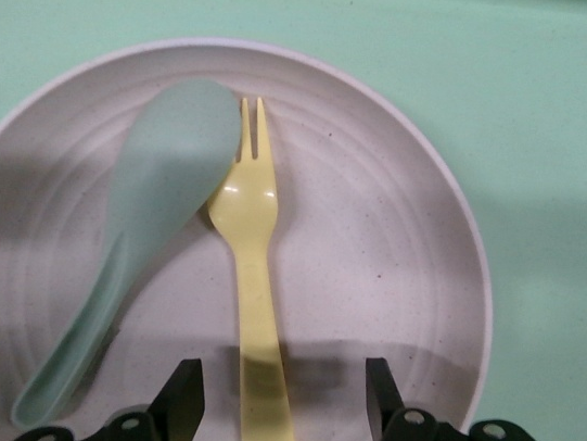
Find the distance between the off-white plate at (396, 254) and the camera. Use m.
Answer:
0.17 m.
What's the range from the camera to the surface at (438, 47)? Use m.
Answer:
0.16 m.
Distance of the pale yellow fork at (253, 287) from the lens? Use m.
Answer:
0.16 m.
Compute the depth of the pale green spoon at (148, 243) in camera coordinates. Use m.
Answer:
0.14 m.
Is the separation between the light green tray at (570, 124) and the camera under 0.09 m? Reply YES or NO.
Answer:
NO.
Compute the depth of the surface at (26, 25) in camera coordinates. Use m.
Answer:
0.16 m.
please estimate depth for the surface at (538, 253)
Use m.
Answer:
0.17 m.
